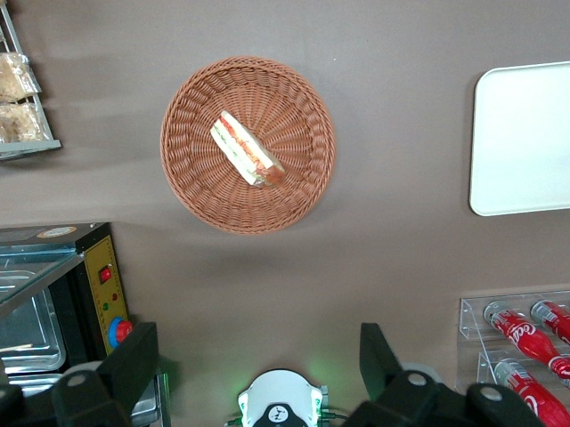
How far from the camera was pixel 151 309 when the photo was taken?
0.719 metres

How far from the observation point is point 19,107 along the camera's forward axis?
1.832 ft

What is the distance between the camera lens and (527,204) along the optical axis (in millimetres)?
662

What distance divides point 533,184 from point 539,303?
25.7 centimetres

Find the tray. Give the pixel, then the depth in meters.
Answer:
(525, 143), 0.630 meters

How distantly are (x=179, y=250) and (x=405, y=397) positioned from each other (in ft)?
2.094

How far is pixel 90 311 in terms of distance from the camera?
0.579 m

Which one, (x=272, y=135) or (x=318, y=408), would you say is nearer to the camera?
(x=272, y=135)

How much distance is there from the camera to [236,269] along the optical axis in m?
0.696

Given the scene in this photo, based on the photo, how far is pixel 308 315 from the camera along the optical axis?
727 mm

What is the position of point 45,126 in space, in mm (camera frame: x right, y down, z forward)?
(-414, -157, 588)

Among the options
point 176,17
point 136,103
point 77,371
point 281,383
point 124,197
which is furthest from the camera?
point 281,383

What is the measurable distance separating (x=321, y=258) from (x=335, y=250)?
1.23 inches

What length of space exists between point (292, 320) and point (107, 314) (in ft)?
1.170

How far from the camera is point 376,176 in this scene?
0.647 meters

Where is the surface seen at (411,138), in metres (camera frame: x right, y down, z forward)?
(0.227, -0.146, 0.628)

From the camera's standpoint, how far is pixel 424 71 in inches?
23.47

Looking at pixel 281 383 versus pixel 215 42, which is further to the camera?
pixel 281 383
